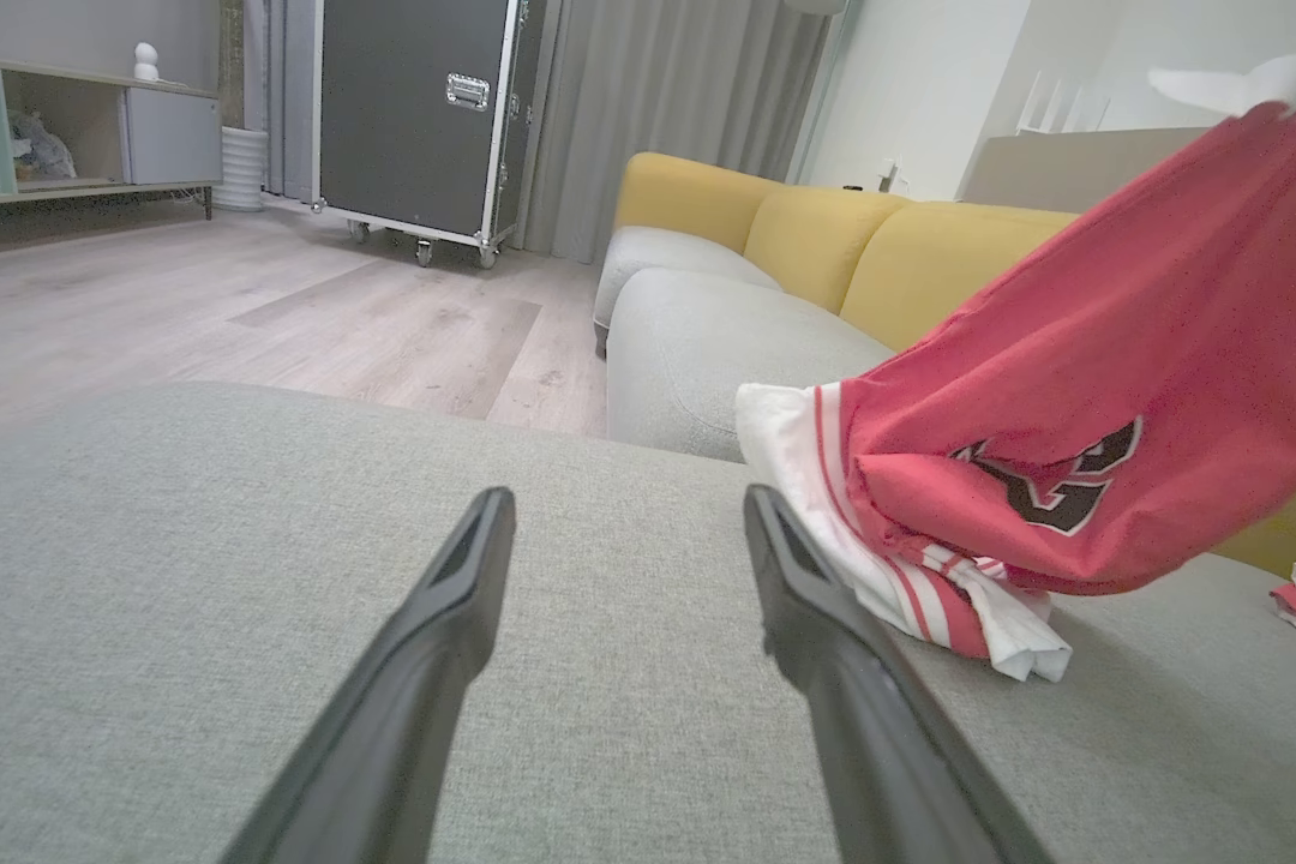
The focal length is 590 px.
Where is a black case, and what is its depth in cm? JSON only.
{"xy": [411, 109], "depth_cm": 219.8}
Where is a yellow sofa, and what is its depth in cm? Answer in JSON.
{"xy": [817, 229], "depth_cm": 186.5}
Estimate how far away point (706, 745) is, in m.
0.21
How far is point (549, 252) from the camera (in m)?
3.46
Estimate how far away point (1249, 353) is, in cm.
22.0
